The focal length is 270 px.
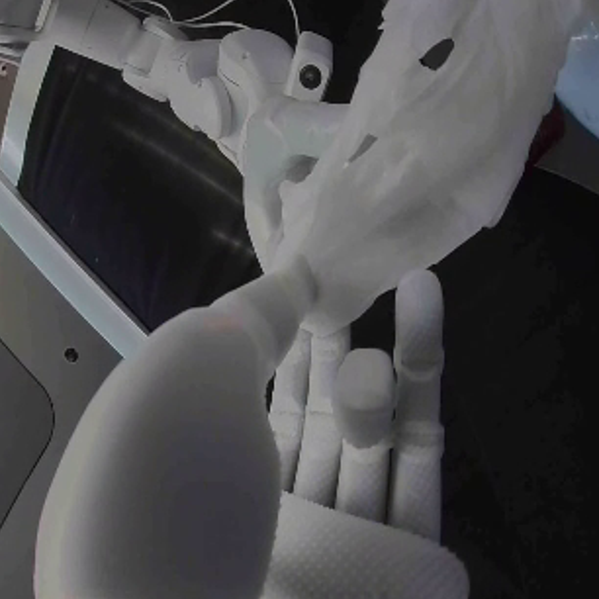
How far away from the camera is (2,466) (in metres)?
0.511

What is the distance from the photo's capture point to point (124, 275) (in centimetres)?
127.7

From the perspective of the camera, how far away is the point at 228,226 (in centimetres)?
121.1

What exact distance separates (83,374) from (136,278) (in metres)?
0.513

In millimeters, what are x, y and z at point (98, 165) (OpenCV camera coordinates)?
(-939, -592, 1038)

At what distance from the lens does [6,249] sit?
33.67 inches

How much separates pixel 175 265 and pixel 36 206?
38.56 inches

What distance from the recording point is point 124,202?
1.125m

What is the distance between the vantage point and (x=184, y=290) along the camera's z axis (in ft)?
4.375

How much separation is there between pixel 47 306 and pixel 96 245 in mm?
386

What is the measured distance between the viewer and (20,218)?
0.982m

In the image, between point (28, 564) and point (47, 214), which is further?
point (47, 214)

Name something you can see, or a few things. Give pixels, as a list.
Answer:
- mask (439, 112)

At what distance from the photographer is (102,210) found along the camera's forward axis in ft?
3.694

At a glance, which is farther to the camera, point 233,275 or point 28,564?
point 233,275

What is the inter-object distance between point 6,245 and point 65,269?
0.376 metres

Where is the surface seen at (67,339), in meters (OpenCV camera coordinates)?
(-1.134, 0.108, 0.982)

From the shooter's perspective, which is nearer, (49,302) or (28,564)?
(28,564)
